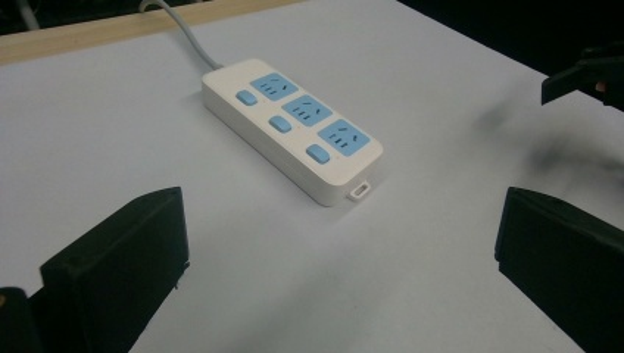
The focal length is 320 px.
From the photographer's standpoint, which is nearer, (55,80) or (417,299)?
(417,299)

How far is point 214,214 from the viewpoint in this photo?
0.228 m

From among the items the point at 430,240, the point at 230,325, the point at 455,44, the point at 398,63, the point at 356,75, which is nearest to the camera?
the point at 230,325

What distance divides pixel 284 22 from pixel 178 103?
0.225 meters

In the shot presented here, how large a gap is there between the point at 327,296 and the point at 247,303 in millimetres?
50

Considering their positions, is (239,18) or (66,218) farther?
(239,18)

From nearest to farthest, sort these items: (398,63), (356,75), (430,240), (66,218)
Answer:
(66,218) → (430,240) → (356,75) → (398,63)

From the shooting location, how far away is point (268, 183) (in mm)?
256

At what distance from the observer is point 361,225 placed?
0.246m

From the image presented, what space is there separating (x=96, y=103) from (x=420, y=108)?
0.326m

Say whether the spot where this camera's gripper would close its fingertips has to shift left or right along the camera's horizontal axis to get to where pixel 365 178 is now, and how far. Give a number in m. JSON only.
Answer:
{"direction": "right", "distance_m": 0.034}

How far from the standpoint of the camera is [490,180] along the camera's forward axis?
12.18 inches

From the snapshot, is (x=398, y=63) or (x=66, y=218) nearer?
(x=66, y=218)

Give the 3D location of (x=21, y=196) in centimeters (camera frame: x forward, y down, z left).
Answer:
(21.1, 1.3, 19.3)

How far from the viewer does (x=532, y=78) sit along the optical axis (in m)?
0.475

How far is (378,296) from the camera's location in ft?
0.694

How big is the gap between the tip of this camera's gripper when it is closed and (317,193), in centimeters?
13.0

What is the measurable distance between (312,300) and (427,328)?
76 mm

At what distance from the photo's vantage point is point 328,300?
0.669ft

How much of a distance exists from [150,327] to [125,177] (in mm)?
114

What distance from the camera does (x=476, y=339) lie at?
0.673 ft

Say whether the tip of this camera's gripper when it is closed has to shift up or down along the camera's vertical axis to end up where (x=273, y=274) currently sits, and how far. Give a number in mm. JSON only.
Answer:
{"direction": "down", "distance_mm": 56}

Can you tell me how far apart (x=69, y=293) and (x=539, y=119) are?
0.488 metres

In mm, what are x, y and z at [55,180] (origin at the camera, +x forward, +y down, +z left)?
(222, 2, 180)

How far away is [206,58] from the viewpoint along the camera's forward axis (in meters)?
0.329

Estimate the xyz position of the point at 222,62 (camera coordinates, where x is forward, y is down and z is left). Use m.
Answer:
(0.354, -0.127, 0.099)

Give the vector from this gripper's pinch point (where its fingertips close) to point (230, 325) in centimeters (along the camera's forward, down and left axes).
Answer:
(7.0, 7.9, 5.7)
